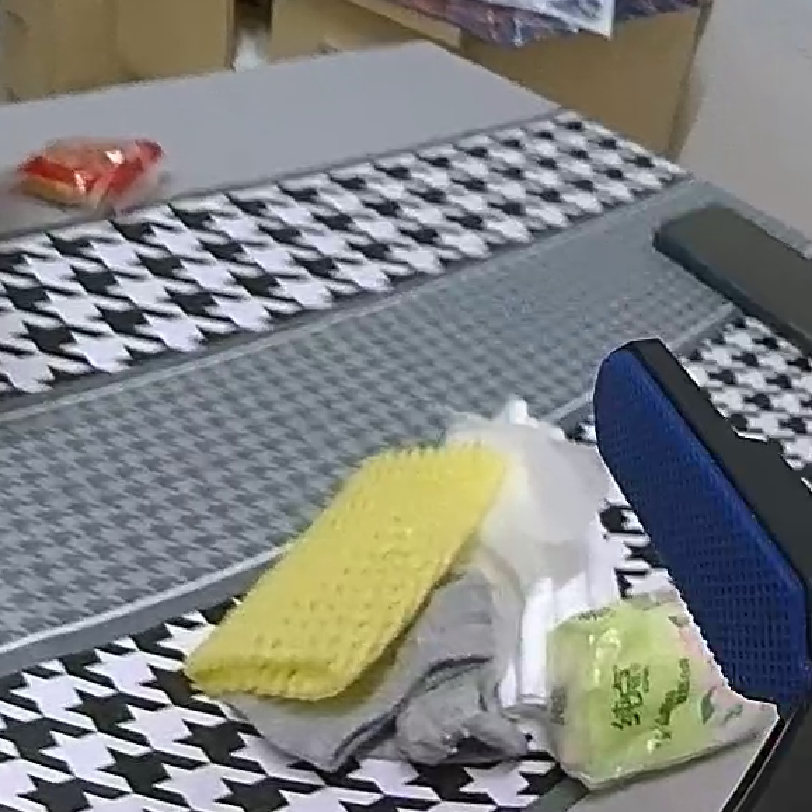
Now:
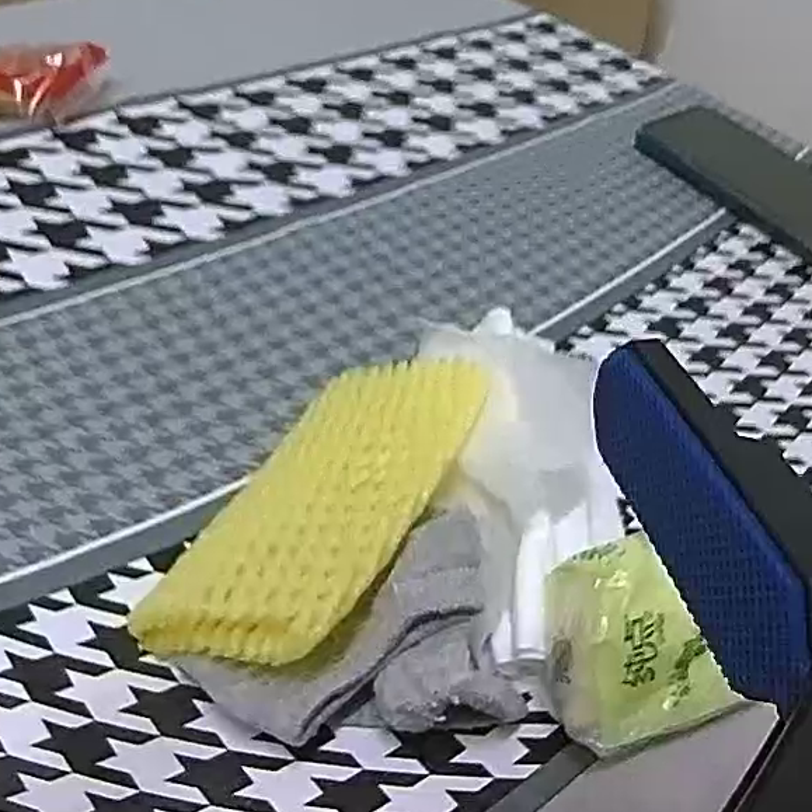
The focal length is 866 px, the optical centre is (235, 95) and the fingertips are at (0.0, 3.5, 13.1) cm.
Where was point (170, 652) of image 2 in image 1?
[221, 691]
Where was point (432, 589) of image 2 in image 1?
[450, 641]
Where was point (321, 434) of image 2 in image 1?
[357, 506]
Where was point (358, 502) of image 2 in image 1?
[388, 566]
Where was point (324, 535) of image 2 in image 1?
[358, 592]
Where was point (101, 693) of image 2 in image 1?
[159, 726]
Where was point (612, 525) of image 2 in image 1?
[607, 590]
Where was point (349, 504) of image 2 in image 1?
[381, 567]
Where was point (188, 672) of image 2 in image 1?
[237, 709]
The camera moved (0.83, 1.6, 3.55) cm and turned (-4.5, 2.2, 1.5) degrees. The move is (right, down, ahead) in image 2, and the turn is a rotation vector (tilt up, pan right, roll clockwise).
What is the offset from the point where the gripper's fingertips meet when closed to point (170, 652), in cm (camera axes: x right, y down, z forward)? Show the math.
In image 1: (221, 691)
Lens distortion: too large to triangulate
Depth by eye ≈ 18.2 cm
Right of the camera ≈ -1.6 cm
Down from the camera ≈ 13.8 cm
From the fingertips = (right, down, depth) - fingertips = (-1.6, 13.8, 18.2) - (0.0, 3.5, 13.1) = (-1.6, 10.3, 5.1) cm
Between the fingers? no
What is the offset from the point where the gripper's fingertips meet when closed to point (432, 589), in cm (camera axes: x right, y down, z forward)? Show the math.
In image 1: (450, 641)
Lens distortion: too large to triangulate
Depth by eye ≈ 17.1 cm
Right of the camera ≈ 4.5 cm
Down from the camera ≈ 11.3 cm
From the fingertips = (right, down, depth) - fingertips = (4.5, 11.3, 17.1) - (0.0, 3.5, 13.1) = (4.5, 7.8, 4.0) cm
Between the fingers? no
